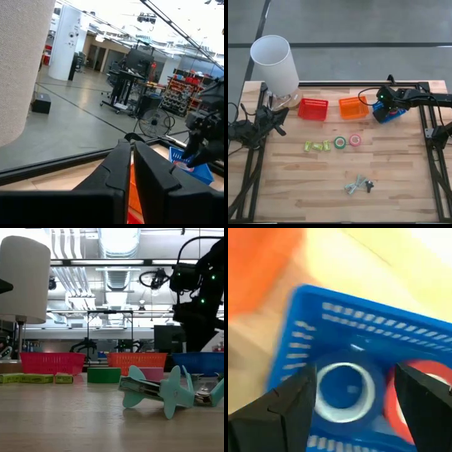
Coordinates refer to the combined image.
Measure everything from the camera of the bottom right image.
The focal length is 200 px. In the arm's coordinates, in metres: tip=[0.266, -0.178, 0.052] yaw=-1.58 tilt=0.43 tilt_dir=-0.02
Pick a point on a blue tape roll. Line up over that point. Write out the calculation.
Blue tape roll: at (345, 391)
Where the gripper would land: (354, 368)
Error right in the image ≈ -0.007 m
Error up in the image ≈ -0.020 m
Image right, in the arm's axes = (cos(yaw), sin(yaw)) = (cos(-1.58), sin(-1.58)) = (-0.009, -1.000)
Image up, in the arm's axes = (-sin(yaw), cos(yaw)) = (1.000, -0.009)
Move = error right × image right + error up × image up = -0.007 × (-0.009, -1.000) + (-0.020) × (1.000, -0.009) = (-0.020, 0.007) m
New position = tip + move = (0.266, -0.178) + (-0.020, 0.007) = (0.246, -0.171) m
Distance to move = √((-0.020)² + 0.007²) = 0.021 m
Lined up already (within 0.02 m)? 0.021 ≥ 0.02, so no
